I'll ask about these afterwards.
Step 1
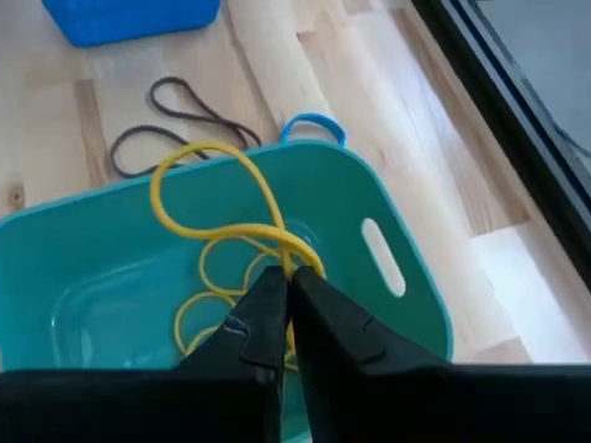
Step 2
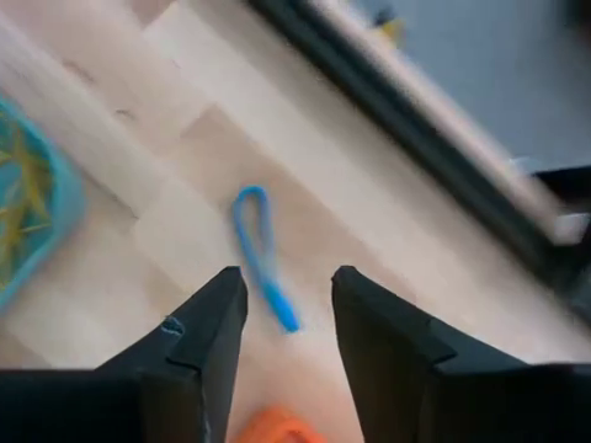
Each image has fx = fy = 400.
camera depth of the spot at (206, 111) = 21.8 centimeters
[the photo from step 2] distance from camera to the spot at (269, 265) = 22.2 centimeters
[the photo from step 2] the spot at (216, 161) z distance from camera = 21.8 centimeters
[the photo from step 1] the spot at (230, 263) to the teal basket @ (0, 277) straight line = 9.5 centimeters
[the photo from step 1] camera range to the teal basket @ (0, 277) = 13.1 centimeters
